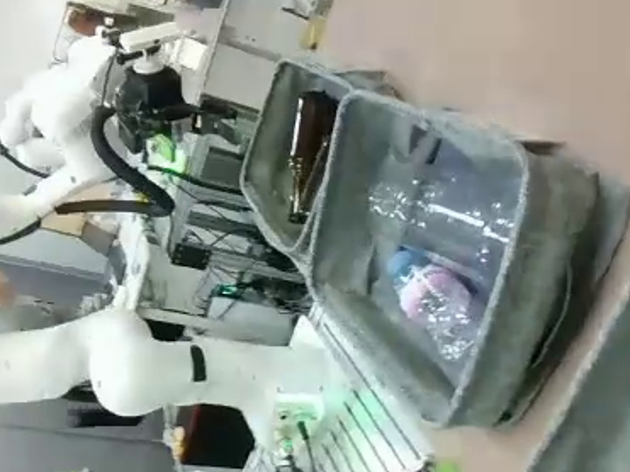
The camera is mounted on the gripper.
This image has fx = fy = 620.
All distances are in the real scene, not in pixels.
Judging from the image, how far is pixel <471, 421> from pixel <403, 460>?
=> 385 millimetres.
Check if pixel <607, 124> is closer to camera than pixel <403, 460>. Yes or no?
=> Yes.
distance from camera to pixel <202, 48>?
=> 2151 millimetres.
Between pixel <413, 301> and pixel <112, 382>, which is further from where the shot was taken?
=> Pixel <112, 382>.
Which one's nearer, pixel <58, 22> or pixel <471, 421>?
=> Pixel <471, 421>.
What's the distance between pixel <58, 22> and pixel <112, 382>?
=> 4756 millimetres.
